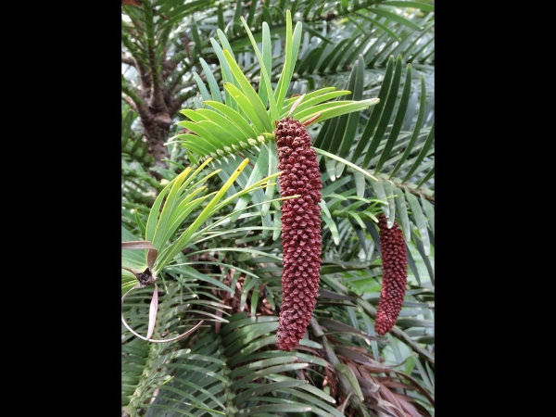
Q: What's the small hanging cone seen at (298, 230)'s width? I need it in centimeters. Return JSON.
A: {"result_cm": 1.5}
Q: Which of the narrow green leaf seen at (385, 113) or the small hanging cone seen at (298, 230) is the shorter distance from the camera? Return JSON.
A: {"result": "small hanging cone"}
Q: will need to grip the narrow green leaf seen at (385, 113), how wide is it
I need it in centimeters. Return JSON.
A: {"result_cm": 0.5}
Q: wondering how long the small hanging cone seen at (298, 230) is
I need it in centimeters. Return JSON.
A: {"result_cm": 9.3}
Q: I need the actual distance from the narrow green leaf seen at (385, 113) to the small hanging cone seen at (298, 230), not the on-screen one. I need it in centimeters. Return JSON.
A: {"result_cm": 13.0}
